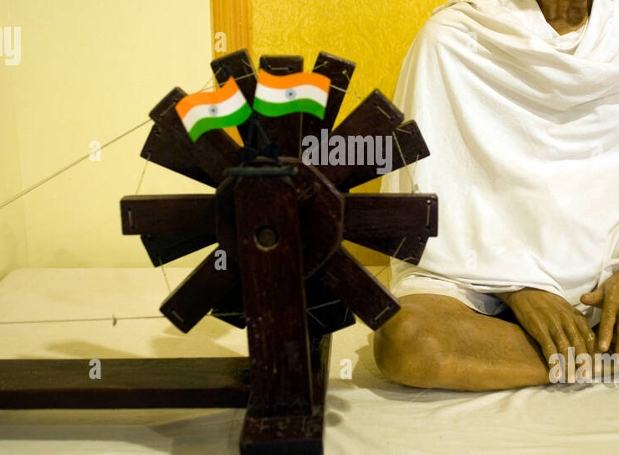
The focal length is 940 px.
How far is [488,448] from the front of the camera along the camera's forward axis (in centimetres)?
249

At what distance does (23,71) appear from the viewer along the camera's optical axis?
3.84 metres

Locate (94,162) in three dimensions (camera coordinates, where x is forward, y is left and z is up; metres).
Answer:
(3.91, 0.88, 0.27)

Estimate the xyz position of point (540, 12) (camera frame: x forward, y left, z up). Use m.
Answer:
(3.10, -0.78, 0.72)

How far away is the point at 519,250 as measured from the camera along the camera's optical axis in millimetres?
3027

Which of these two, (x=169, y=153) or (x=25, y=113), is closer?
(x=169, y=153)

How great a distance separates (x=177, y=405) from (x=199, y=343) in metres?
0.71

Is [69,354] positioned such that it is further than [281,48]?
No

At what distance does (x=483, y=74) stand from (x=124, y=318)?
1.46m

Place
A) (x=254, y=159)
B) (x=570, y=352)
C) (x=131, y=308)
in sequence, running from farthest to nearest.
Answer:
(x=131, y=308), (x=570, y=352), (x=254, y=159)

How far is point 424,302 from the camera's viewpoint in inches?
114

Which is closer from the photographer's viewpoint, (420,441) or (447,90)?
(420,441)

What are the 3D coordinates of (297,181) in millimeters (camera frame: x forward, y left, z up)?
(2235, 28, 109)

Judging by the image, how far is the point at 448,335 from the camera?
278cm

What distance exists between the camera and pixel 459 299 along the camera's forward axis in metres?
2.97

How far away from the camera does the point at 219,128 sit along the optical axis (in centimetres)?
240

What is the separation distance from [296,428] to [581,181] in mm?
1342

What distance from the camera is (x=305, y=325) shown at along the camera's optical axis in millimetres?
2316

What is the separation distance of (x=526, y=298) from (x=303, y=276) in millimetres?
940

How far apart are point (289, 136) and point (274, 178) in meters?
0.29

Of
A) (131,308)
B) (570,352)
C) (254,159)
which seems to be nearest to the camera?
(254,159)

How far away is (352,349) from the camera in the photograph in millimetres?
3191

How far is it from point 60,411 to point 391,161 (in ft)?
4.03
